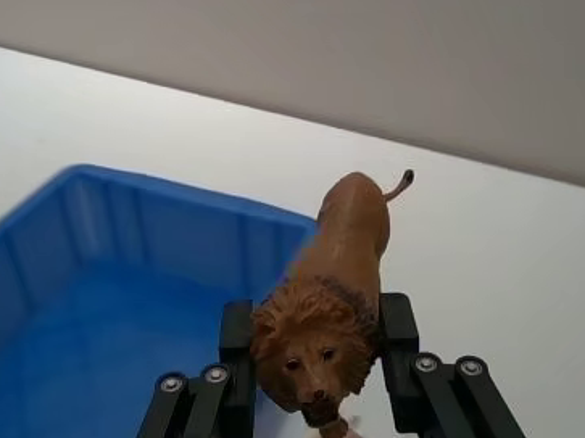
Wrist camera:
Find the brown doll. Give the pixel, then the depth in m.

x=342, y=255, 0.166 m

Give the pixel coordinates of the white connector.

I can't see the white connector here.

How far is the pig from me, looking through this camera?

The camera can't see the pig from here.

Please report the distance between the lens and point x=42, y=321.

Approximately 0.396 m.

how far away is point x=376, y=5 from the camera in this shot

0.512 m, roughly.

